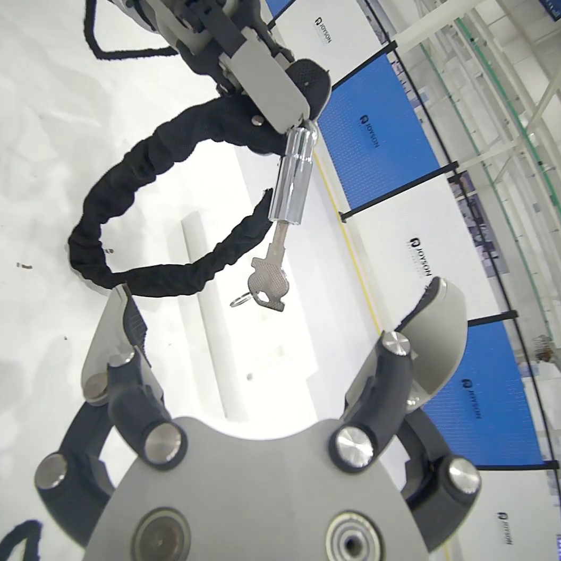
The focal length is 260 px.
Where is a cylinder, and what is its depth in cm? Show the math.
Position in the image: (289, 195)
Edges: (284, 221), (305, 121)
Span in the image = √((305 − 284)² + (221 − 121)²) = 102 px
Actual span ≈ 5.5 cm
Distance = focal length × actual span / span in the image = 260 × 5.5 / 102 = 14.0 cm
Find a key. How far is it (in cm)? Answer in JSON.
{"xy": [268, 285], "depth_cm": 15.6}
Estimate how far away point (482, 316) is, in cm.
249.6
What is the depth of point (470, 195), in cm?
321.0
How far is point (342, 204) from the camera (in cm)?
335.5
